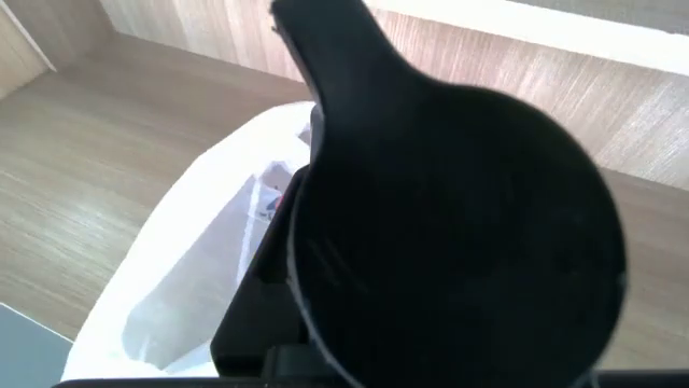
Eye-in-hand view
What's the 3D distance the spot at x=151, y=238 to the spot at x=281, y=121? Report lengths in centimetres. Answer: roughly 17.9cm
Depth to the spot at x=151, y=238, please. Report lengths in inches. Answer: It's 12.0in away.
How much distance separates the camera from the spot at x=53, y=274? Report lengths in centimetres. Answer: Depth: 40.3cm.
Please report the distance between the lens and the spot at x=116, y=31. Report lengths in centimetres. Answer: I'd say 70.7cm.
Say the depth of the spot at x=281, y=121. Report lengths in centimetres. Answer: 39.2cm from the camera.
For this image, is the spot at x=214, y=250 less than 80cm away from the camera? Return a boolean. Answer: True
